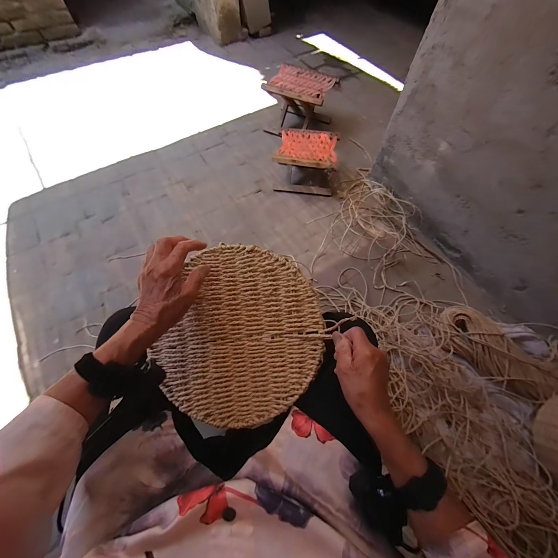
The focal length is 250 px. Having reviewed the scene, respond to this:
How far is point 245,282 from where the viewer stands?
416 millimetres

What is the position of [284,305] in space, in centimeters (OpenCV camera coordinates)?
(1.0, 4.2, 41.0)

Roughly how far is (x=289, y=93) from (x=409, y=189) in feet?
2.46

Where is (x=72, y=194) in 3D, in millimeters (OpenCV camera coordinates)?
(-975, -398, 1189)

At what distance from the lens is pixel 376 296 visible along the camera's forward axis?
100.5 centimetres

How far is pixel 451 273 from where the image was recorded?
1079mm

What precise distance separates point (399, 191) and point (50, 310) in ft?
4.96

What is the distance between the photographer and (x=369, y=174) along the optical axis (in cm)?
124.8

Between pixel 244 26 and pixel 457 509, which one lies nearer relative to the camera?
pixel 457 509

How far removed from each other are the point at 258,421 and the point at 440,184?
3.474 ft

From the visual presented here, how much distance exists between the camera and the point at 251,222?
116.0cm

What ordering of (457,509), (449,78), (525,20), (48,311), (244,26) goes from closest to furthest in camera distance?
1. (457,509)
2. (525,20)
3. (449,78)
4. (48,311)
5. (244,26)

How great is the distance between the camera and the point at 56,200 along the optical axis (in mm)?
1162

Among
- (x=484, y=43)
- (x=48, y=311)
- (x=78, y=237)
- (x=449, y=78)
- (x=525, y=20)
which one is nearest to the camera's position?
(x=525, y=20)

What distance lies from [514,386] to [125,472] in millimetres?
1087

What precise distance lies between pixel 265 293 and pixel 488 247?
95.4 centimetres

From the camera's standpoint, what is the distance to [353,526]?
30.6cm

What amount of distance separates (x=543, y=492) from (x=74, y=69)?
3.37 metres

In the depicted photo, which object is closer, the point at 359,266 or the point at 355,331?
the point at 355,331

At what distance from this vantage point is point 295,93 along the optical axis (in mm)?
1244

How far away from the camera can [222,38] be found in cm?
192.8

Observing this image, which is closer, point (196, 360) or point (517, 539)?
point (196, 360)

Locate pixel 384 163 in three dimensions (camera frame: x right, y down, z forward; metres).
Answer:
(0.477, -0.523, 1.140)
